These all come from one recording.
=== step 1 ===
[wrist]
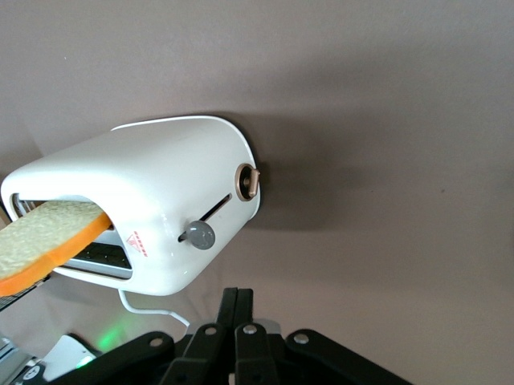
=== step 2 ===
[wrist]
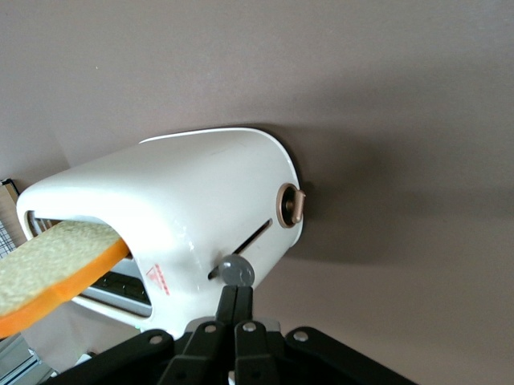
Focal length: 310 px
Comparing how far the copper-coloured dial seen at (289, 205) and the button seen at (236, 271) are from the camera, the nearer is the button.
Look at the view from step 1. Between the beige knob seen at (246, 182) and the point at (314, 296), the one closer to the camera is the beige knob seen at (246, 182).
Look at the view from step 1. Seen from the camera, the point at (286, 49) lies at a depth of 11.1 inches.
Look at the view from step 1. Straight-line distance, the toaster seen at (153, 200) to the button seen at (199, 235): 1.7 inches.
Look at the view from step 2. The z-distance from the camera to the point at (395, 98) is 9.2 inches.
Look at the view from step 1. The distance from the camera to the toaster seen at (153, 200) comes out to 8.9 inches.
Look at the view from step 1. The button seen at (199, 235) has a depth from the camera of 9.1 inches.
